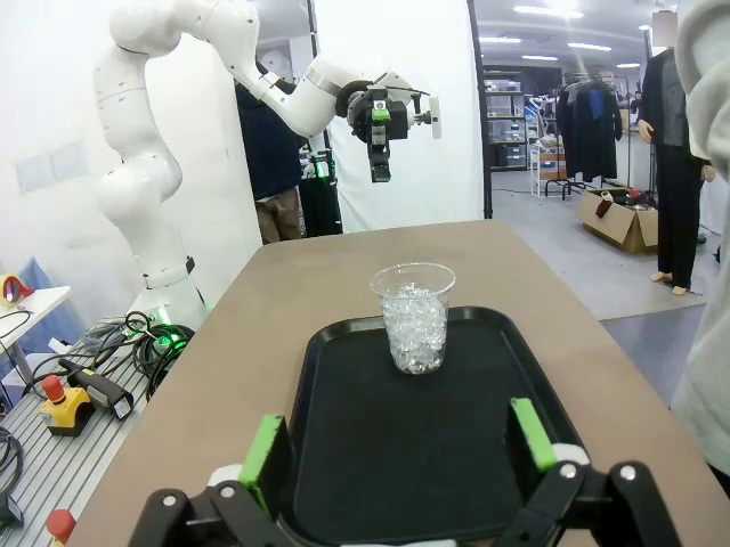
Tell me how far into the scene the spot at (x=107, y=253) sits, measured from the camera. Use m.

1.974 metres.

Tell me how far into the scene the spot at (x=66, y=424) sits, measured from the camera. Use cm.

56.1 centimetres.

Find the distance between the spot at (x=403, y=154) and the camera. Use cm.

240.9 centimetres.

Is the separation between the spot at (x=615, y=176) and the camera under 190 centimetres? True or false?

False.

